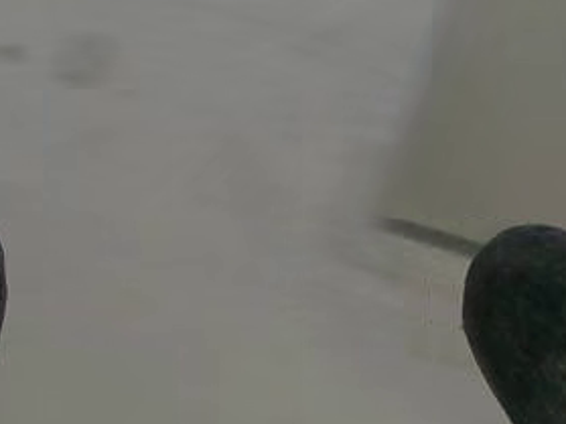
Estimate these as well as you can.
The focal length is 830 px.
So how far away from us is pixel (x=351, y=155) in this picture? Depth: 13.7 inches.
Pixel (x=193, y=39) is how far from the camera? Maybe 14.0 inches.
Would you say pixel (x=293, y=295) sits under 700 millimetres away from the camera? Yes
